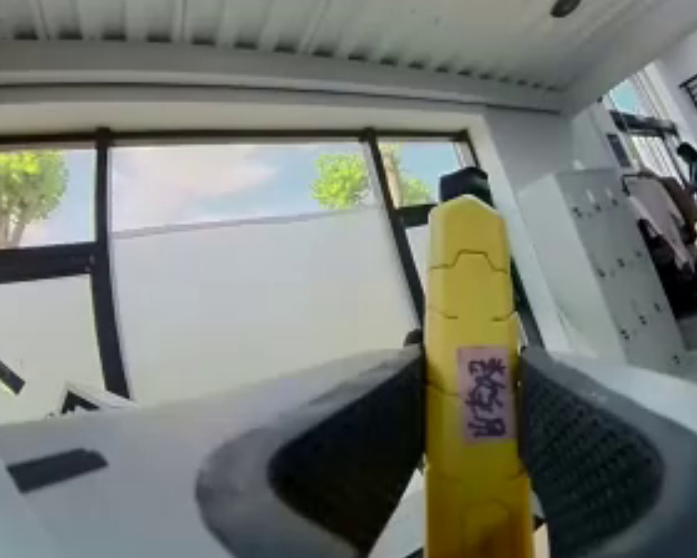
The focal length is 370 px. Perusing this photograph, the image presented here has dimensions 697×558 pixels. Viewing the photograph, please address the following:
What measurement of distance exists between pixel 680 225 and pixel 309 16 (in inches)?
125.67

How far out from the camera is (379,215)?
7.769 feet

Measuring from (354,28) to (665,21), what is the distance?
2.21 metres

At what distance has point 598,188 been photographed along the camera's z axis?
6.919 feet

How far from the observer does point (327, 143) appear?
7.687 feet

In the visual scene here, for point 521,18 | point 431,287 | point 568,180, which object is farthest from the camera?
point 568,180

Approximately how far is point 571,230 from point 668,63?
4.11 m

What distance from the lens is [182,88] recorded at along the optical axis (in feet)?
5.84

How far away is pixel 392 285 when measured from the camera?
2298 mm

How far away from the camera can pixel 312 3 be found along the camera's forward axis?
153.6 centimetres

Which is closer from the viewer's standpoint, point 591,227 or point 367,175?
point 591,227

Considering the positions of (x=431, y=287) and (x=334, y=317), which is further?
(x=334, y=317)

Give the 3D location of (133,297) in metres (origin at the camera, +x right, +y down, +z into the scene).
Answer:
(-1.040, 0.122, 1.890)

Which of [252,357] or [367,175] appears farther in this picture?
[367,175]

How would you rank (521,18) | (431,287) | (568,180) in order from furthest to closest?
(568,180), (521,18), (431,287)

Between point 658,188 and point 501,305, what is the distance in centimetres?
354.0

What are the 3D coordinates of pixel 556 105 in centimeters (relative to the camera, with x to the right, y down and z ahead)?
(170.6, -142.5, 262.6)

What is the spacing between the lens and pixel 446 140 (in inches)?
101.99

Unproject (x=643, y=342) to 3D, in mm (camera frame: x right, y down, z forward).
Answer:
(1735, 493, 1911)

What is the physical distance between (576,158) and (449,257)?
3271 mm

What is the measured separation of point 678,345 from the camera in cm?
201.3

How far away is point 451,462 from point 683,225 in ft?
11.60

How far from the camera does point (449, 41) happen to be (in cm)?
190.5
